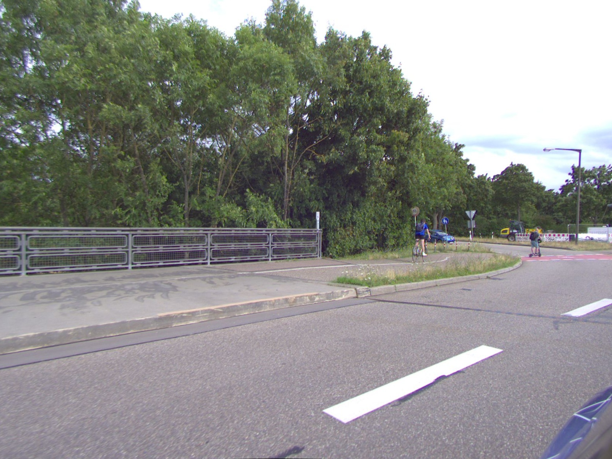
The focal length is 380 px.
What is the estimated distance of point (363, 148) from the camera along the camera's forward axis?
42.1 feet

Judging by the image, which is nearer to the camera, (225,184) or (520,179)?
(225,184)

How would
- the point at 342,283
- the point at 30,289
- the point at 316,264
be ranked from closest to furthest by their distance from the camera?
1. the point at 30,289
2. the point at 342,283
3. the point at 316,264

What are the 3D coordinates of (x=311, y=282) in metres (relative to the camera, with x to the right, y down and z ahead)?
(0.10, 1.11, 8.29)

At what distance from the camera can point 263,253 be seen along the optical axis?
14.5 meters

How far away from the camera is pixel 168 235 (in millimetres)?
10574

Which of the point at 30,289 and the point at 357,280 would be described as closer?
the point at 30,289

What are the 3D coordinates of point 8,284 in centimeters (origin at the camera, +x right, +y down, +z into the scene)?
(-549, 97, 669)

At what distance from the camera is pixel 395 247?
2092 cm

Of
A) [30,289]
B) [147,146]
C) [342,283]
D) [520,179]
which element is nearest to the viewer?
[30,289]

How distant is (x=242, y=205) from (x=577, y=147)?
3065 centimetres

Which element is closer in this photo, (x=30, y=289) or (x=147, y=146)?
(x=30, y=289)

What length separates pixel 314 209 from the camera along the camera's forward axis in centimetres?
1454

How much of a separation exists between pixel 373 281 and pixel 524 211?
6569cm

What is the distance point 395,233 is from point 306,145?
9526 millimetres

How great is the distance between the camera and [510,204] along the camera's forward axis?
67.5 meters

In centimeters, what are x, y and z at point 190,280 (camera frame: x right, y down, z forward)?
(-244, 104, 789)

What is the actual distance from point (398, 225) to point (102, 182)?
49.6 feet

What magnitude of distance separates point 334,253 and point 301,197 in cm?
270

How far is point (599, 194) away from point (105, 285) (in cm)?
7146

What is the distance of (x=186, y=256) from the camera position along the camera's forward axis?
1036 cm

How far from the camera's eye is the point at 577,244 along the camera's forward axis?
31.5 m

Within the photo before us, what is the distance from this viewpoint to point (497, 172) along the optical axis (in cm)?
7789
